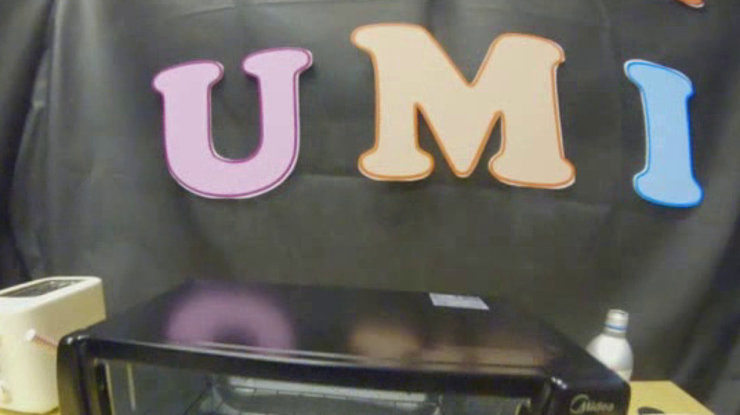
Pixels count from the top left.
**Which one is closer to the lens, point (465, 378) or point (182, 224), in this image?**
point (465, 378)

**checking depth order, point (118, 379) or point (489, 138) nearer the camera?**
point (118, 379)

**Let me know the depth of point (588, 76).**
70.6 cm

